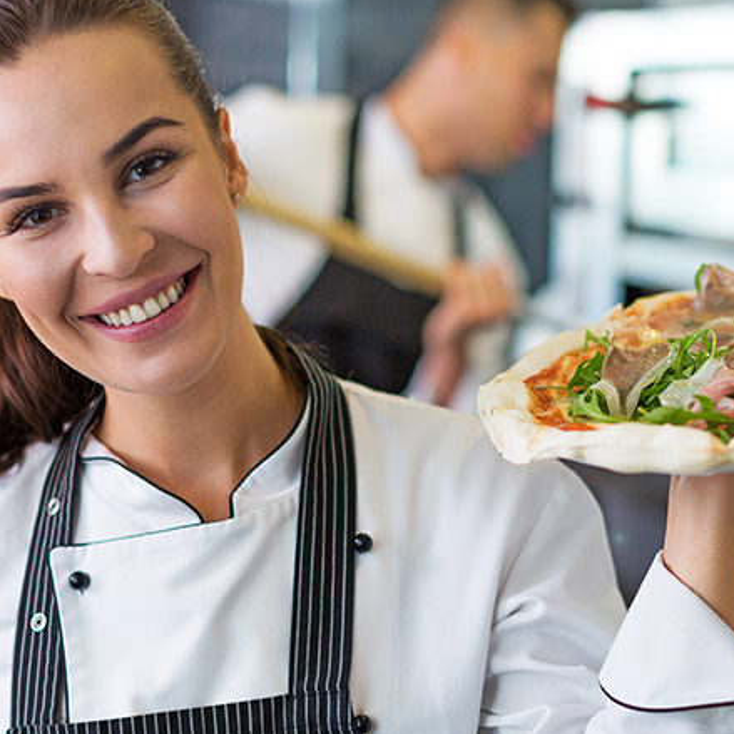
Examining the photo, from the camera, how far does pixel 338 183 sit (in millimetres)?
2535

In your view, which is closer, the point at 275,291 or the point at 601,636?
the point at 601,636

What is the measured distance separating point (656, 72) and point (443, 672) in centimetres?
196

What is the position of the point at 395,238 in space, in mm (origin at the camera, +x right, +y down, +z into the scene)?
(66, -298, 2571)

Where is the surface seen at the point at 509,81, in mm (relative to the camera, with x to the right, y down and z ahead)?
(339, -681, 2641)

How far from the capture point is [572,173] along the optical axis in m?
2.71

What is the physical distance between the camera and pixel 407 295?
8.41 feet

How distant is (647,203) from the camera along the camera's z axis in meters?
2.71

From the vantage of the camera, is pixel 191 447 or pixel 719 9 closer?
pixel 191 447

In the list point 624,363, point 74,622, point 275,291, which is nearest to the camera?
point 624,363

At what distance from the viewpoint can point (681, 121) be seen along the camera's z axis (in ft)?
8.62

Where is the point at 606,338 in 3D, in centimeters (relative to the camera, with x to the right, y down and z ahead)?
(23, -3, 103)

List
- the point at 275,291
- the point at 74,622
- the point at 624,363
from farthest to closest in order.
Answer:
the point at 275,291 > the point at 74,622 > the point at 624,363

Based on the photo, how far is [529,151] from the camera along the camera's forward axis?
268cm

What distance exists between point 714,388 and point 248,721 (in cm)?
55

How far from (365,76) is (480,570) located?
1727 millimetres

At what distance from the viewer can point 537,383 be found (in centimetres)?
102

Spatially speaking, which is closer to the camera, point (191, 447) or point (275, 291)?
point (191, 447)

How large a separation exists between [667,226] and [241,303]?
1756 millimetres

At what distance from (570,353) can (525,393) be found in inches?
4.8

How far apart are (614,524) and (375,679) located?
155cm

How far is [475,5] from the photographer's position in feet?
8.48

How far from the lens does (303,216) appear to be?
8.23ft
